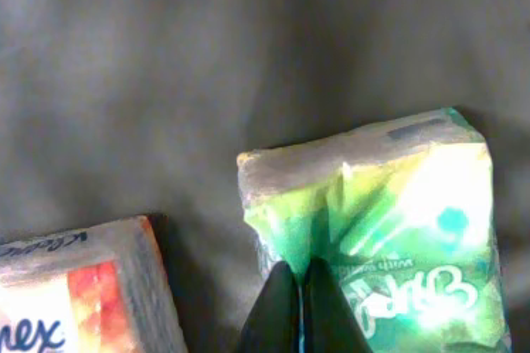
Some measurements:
What is the Euclidean distance from the gripper fingertips to the packet near <369, 199>?
=> approx. 0.023 m
